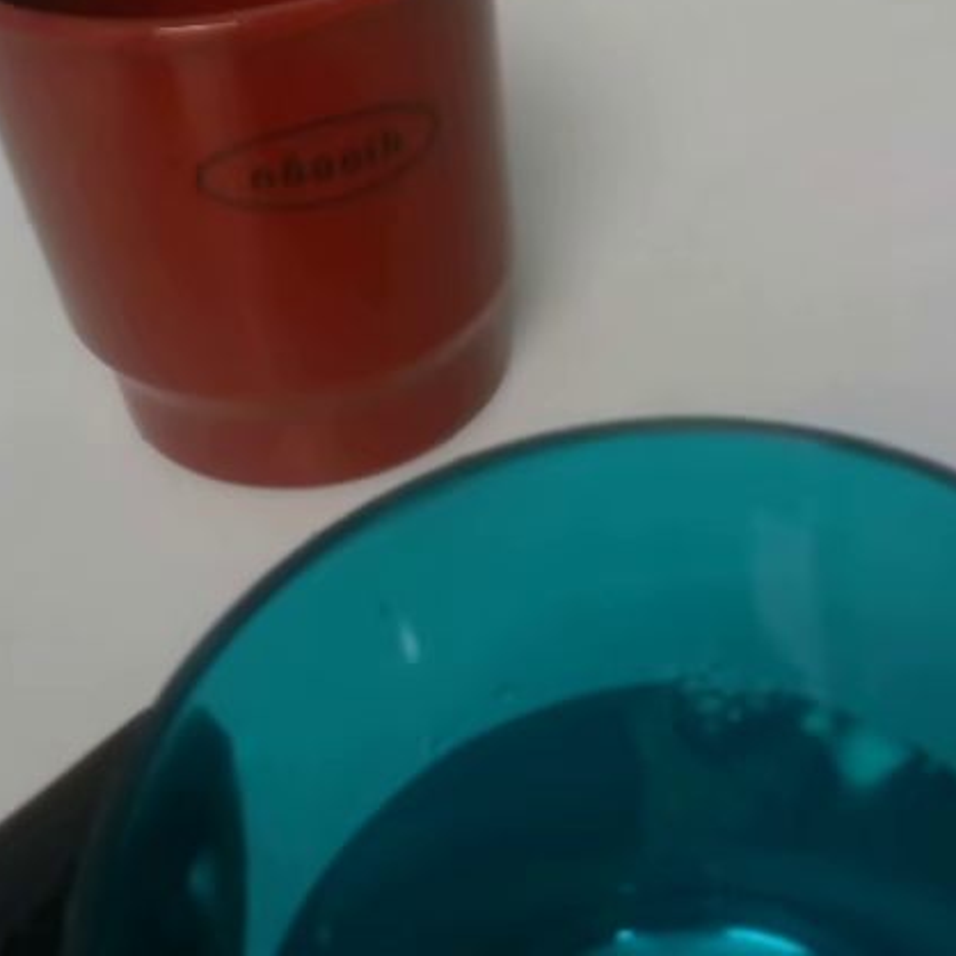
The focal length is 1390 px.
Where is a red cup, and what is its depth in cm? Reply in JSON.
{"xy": [236, 53], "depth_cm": 17.2}
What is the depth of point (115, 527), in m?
0.23
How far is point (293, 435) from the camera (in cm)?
22.1
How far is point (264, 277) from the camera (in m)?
0.20
